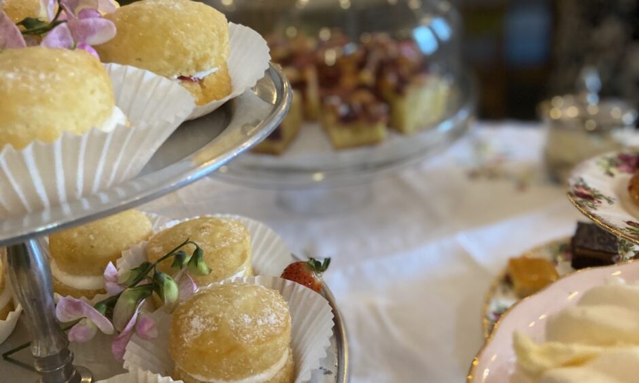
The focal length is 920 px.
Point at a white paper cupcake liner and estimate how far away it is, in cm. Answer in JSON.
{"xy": [260, 246], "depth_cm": 45.0}
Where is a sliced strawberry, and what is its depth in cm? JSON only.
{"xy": [306, 273], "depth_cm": 41.7}
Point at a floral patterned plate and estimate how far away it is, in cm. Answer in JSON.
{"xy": [505, 286], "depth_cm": 54.2}
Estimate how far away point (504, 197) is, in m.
0.734
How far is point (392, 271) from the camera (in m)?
0.637
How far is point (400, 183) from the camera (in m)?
0.788
